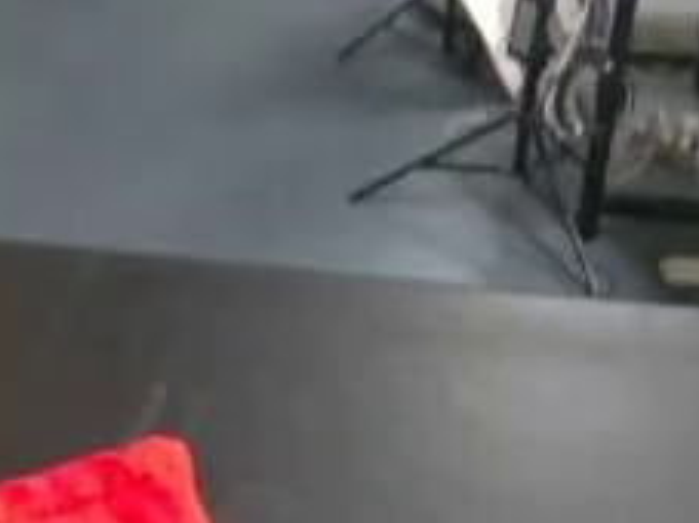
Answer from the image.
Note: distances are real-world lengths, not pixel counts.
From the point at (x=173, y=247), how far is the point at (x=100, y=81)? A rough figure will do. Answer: 1.0 m
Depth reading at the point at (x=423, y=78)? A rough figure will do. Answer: 3.1 m
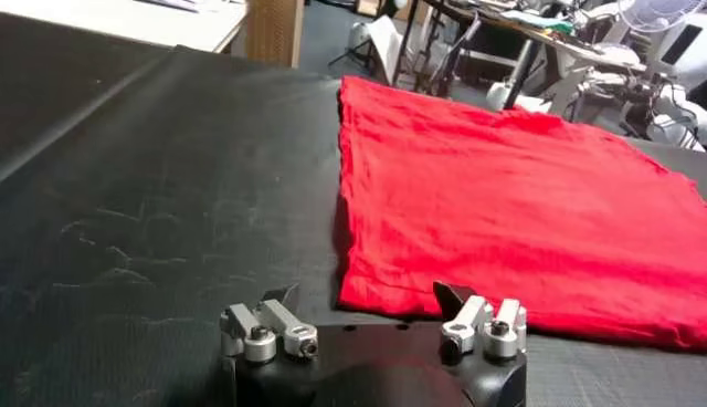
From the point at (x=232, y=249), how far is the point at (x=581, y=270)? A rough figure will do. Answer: 0.3 m
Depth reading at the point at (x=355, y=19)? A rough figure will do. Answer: 4.9 m
